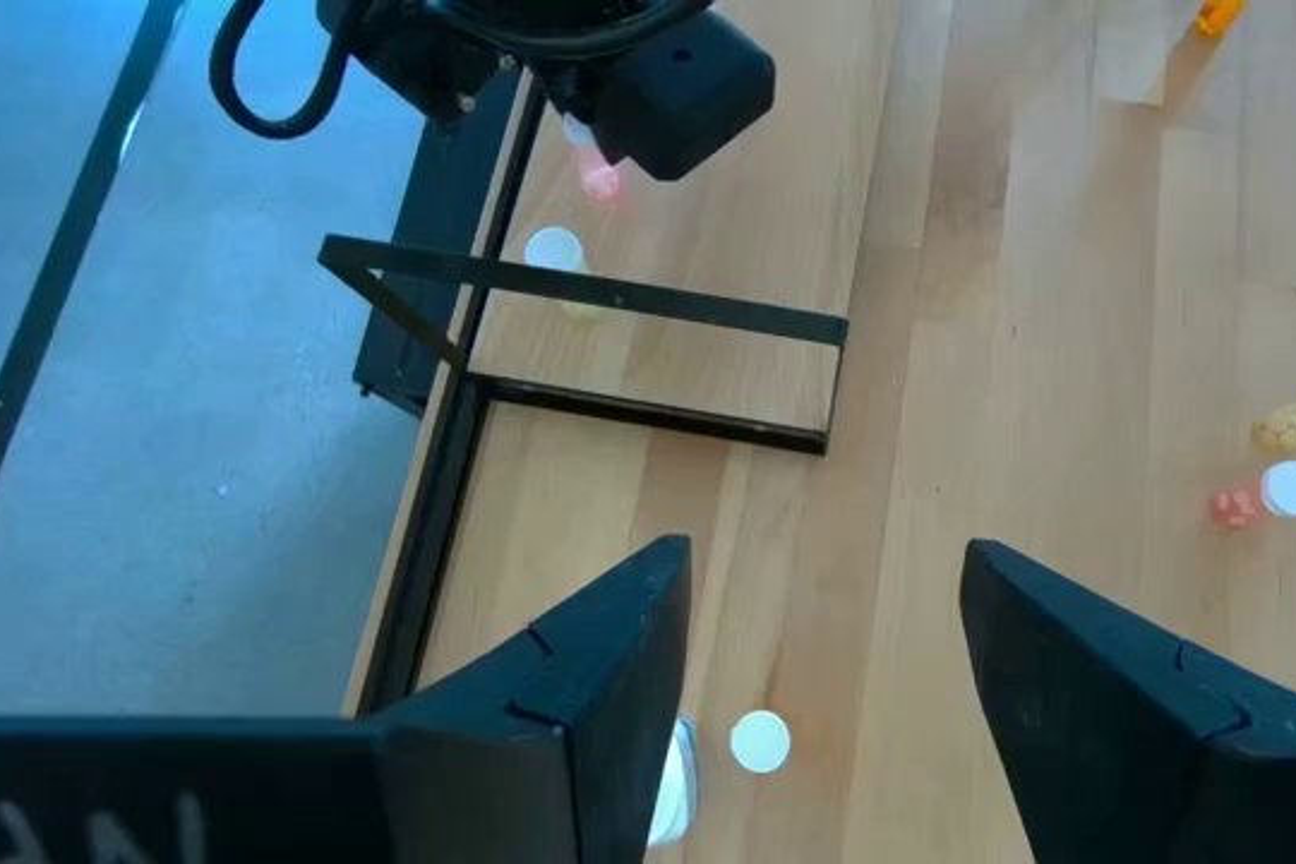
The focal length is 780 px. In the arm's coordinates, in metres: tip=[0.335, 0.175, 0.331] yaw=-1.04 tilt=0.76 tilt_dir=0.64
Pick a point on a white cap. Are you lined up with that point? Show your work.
White cap: pixel (1290, 483)
Going straight down, the gripper lands at: (850, 717)
Gap right in the image ≈ 0.222 m
Gap up in the image ≈ 0.103 m
Image right, in the arm's axes = (cos(yaw), sin(yaw)) = (cos(-1.04), sin(-1.04)) = (0.506, -0.862)
Image up, in the arm's axes = (-sin(yaw), cos(yaw)) = (0.862, 0.506)
Move = gap right * image right + gap up * image up = 0.222 * (0.506, -0.862) + 0.103 * (0.862, 0.506) = (0.201, -0.139) m
New position = tip + move = (0.335, 0.175) + (0.201, -0.139) = (0.536, 0.036) m
Distance to move = sqrt(0.201^2 + (-0.139)^2) = 0.244 m
Lined up (within 0.02 m)? 0.244 >= 0.02, so no
